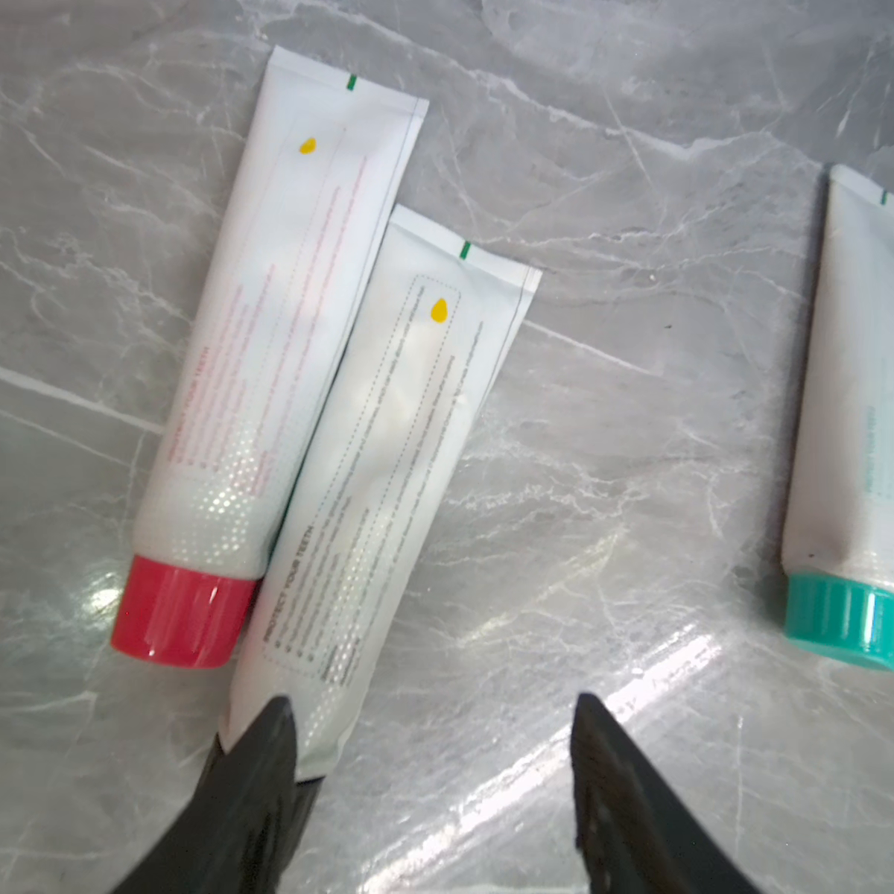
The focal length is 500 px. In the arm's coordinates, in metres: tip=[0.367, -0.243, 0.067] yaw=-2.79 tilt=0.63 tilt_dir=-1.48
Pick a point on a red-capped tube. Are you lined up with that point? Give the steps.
Red-capped tube: at (279, 325)
Going straight down, the gripper lands at: (409, 651)
Gap right in the image: about -0.038 m
Gap up in the image: about 0.083 m
Image right, in the arm's axes = (cos(yaw), sin(yaw)) = (cos(-2.79), sin(-2.79)) = (-0.939, -0.344)
Image up, in the arm's axes = (-sin(yaw), cos(yaw)) = (0.344, -0.939)
Move = gap right * image right + gap up * image up = -0.038 * (-0.939, -0.344) + 0.083 * (0.344, -0.939) = (0.064, -0.065) m
Target = tip + move = (0.367, -0.243) + (0.064, -0.065) = (0.431, -0.308) m
Length of the move = sqrt(0.064^2 + (-0.065)^2) = 0.091 m
Lined up (within 0.02 m)? 0.091 >= 0.02, so no
